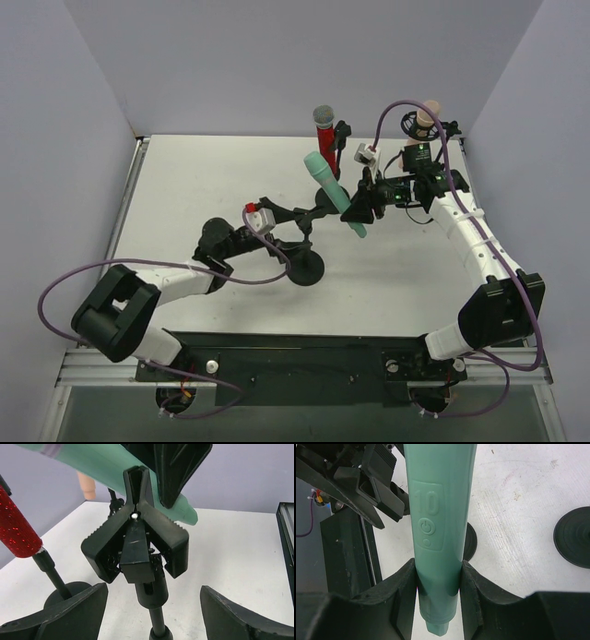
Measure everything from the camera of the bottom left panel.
Looking at the fingertips, which is closer: the peach-pink microphone at [86, 486] or the glittery red microphone at [17, 529]?
The closer one is the glittery red microphone.
